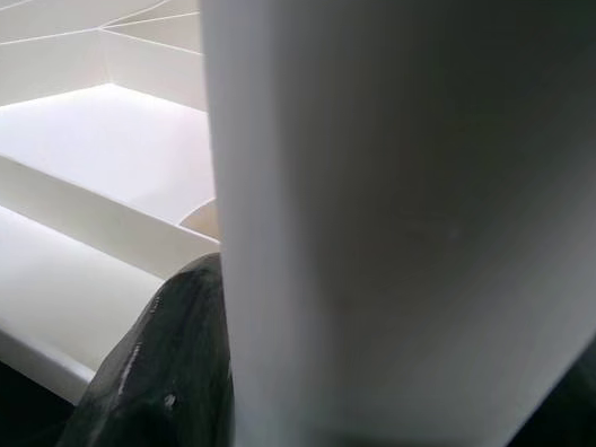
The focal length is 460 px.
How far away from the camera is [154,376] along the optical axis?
58 mm

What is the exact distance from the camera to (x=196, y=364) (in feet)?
0.20

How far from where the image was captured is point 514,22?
4.1 centimetres

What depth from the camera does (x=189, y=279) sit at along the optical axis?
72mm

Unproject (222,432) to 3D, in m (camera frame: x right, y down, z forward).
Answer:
(-0.011, 0.030, 0.065)

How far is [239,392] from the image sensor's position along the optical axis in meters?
0.06

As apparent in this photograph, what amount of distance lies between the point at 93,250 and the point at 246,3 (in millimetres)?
139

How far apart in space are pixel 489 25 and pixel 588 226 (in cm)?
3.1

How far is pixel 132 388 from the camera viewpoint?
0.06 m

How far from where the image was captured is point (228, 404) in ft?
0.21

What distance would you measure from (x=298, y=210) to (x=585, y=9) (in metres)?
0.03

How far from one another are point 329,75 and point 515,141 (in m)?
0.02

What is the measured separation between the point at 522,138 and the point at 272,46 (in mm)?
28

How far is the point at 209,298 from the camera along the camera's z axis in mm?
67

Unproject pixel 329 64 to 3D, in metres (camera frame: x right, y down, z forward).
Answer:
(0.003, -0.016, 0.046)

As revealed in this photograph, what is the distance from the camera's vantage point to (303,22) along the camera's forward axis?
0.04 metres

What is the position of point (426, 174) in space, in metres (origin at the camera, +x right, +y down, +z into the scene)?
(0.014, -0.005, 0.048)
